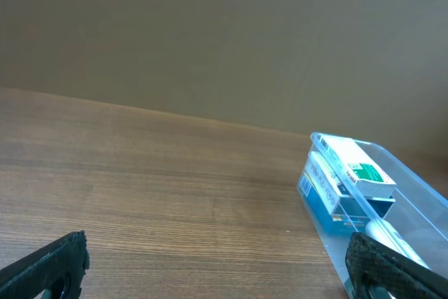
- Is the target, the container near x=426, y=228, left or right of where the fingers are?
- Right
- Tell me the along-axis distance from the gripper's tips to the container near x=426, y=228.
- About 191 millimetres
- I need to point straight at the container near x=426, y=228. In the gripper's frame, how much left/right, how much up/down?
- Right 264 millimetres and down 167 millimetres
